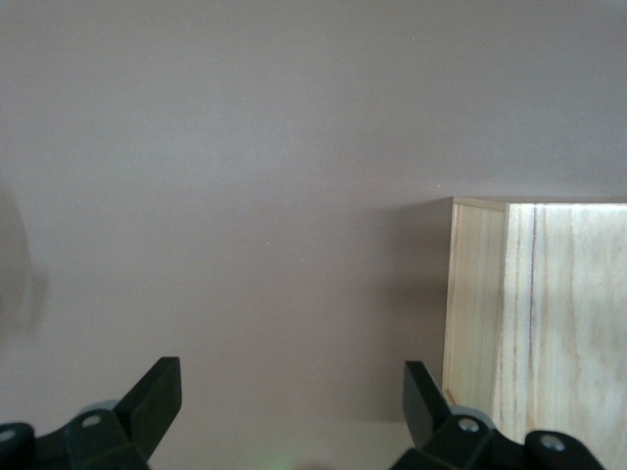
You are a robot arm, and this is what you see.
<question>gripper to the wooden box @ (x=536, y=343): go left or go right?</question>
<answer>Right.</answer>
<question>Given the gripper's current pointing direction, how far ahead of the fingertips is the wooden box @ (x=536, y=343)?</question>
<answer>0.265 m.</answer>
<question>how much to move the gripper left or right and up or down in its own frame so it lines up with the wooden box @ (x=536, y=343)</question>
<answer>0.264 m to the right, then 0.082 m down.</answer>
